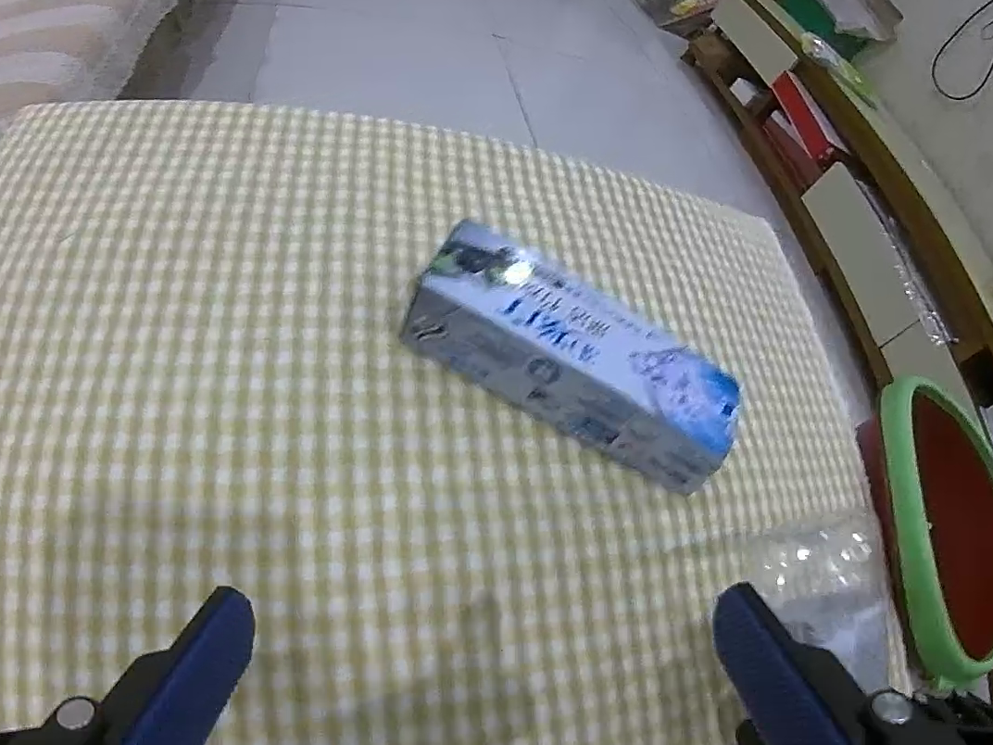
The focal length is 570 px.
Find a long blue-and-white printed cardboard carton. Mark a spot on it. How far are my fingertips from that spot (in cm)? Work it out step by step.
Where the fingertips would meet: pixel (487, 579), depth ≈ 13.1 cm
Long blue-and-white printed cardboard carton: pixel (570, 353), depth ≈ 20.9 cm
Forward = object depth − fingertip depth = 20.9 − 13.1 = 7.8 cm
Right of the fingertips ≈ 3.0 cm
Down from the fingertips ≈ -6.3 cm
Distance = √(forward² + right² + down²) = √(7.8² + 3.0² + (-6.3)²) = 10.5 cm
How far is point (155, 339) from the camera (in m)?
0.19
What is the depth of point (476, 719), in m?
0.18
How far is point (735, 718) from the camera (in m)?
0.21
